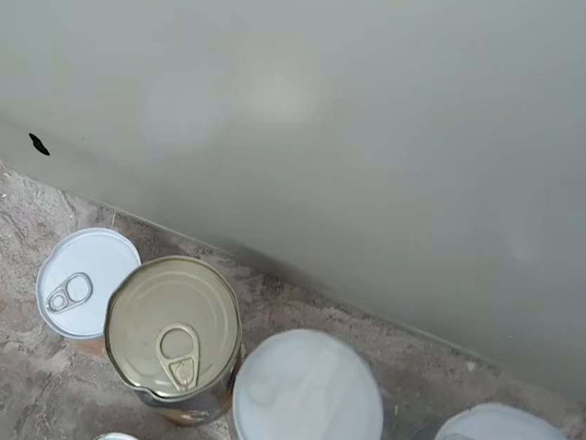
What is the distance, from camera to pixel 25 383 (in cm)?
30.9

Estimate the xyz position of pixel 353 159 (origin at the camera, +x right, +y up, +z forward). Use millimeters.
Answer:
(24, 25, 227)

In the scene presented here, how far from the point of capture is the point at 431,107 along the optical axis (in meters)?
0.19

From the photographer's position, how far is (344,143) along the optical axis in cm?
22.1

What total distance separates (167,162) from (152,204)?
6.6cm

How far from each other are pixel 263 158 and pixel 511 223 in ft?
0.37

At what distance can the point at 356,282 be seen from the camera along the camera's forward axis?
32.4 cm

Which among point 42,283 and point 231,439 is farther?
point 231,439

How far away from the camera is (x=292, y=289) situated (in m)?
0.36

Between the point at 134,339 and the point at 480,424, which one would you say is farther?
the point at 480,424

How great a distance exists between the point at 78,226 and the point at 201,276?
0.18m

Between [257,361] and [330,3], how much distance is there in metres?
0.16

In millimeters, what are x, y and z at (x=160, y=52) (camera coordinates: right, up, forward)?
(-61, 70, 210)

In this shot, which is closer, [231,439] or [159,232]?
[231,439]

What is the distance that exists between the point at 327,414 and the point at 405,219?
98mm

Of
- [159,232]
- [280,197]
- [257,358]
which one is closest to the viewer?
[257,358]

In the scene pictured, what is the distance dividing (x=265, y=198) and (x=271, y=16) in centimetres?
11.6

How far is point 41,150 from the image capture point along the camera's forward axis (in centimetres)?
33.2

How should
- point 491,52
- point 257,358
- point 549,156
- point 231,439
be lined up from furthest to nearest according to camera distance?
point 231,439
point 257,358
point 549,156
point 491,52

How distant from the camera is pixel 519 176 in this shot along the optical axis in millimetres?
205

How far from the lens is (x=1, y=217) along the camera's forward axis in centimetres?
37.0

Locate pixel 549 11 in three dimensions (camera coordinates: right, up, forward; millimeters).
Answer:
(66, 52, 154)

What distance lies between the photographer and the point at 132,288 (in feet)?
0.80
